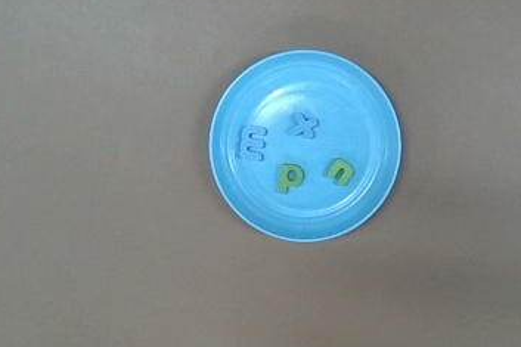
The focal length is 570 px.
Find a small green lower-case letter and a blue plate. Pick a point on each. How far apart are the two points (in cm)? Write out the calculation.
Small green lower-case letter: pixel (291, 173), depth ≈ 61.8 cm
Blue plate: pixel (304, 142), depth ≈ 61.6 cm
Offset across the image ≈ 3.6 cm
Depth offset = 61.8 - 61.6 = 0.2 cm
Straight-line distance = sqrt(offset across the image^2 + depth offset^2) = sqrt(3.6^2 + 0.2^2) = 3.6 cm
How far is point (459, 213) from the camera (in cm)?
63.7
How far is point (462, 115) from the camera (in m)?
0.62
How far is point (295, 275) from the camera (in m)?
0.65
